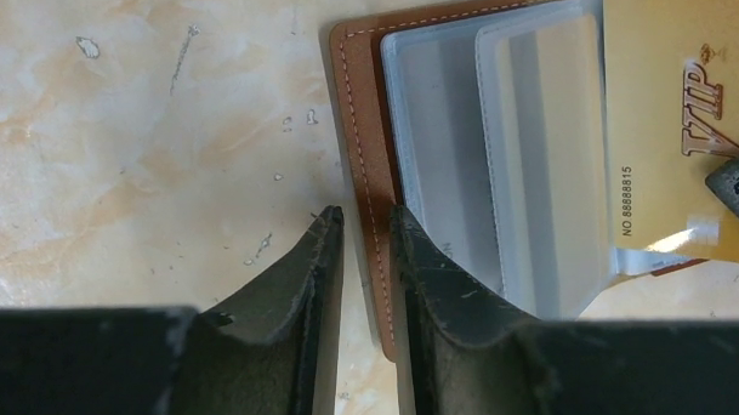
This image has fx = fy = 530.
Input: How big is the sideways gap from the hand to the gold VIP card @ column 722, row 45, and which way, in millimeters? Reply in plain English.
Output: Centering the tool tip on the gold VIP card @ column 722, row 45 calls for a sideways translation of 95 millimeters to the right.
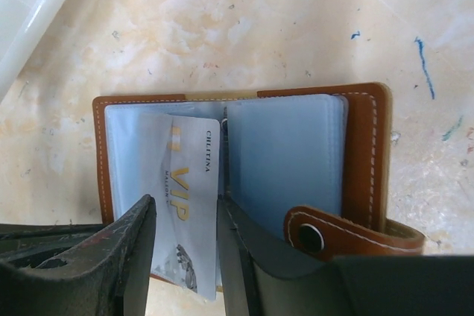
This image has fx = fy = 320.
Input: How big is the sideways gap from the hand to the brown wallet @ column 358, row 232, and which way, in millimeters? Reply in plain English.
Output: Centering the tool tip on the brown wallet @ column 358, row 232 calls for a sideways translation of 49 millimeters to the right.
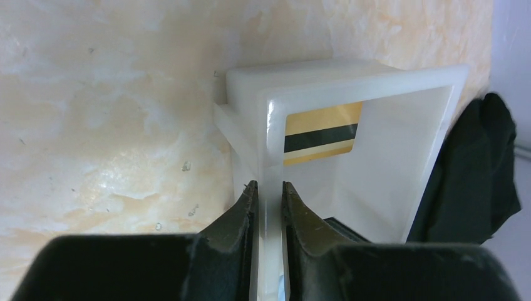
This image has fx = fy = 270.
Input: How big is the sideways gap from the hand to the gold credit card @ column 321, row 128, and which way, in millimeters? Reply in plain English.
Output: Centering the tool tip on the gold credit card @ column 321, row 128 calls for a sideways translation of 34 millimeters to the right.
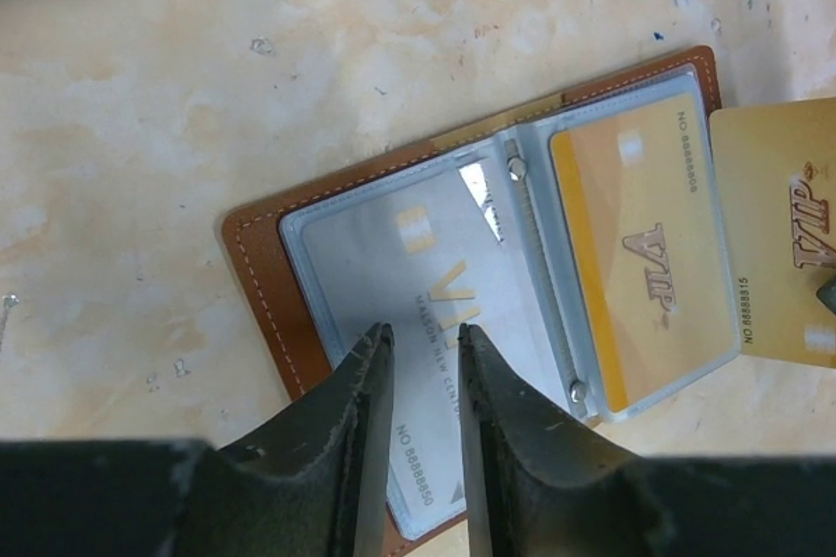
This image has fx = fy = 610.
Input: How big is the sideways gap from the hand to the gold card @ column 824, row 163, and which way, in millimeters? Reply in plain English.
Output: Centering the tool tip on the gold card @ column 824, row 163 calls for a sideways translation of 111 millimeters to the right.
